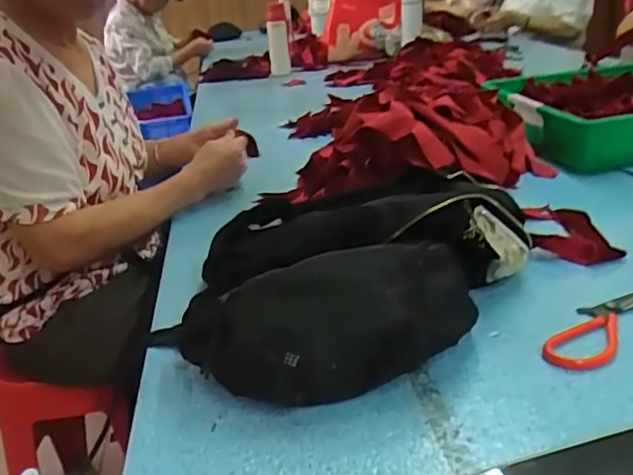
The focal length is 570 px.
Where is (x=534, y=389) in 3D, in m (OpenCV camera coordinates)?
(0.174, 0.122, 0.468)

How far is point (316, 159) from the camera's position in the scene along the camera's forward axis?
3.046 ft

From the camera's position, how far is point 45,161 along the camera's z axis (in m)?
0.70

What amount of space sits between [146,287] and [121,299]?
47 mm

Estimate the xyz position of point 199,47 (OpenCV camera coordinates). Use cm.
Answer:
(-46.1, -74.4, 223.5)

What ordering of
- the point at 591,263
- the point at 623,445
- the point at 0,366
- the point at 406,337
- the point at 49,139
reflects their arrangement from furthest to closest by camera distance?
the point at 0,366 → the point at 49,139 → the point at 591,263 → the point at 406,337 → the point at 623,445

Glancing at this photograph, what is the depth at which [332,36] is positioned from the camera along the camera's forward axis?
6.068 ft

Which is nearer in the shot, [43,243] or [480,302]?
[480,302]

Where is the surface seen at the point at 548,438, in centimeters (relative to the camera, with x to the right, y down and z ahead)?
(16.5, 14.3, 41.7)

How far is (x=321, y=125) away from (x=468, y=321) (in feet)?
2.66

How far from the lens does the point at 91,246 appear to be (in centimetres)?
73.7

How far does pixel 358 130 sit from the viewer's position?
2.616ft

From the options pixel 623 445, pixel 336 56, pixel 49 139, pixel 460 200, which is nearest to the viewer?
pixel 623 445

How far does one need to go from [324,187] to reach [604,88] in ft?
1.83

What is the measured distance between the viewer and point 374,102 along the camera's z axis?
0.85 m

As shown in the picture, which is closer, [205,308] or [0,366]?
[205,308]

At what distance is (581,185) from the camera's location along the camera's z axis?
33.01 inches

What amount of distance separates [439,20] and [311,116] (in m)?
0.98

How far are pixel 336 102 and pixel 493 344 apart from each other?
2.940 feet

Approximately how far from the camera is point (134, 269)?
86.9cm

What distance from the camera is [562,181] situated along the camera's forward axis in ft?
2.81

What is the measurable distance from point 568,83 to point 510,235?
635 millimetres

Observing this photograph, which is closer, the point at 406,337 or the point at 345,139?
the point at 406,337
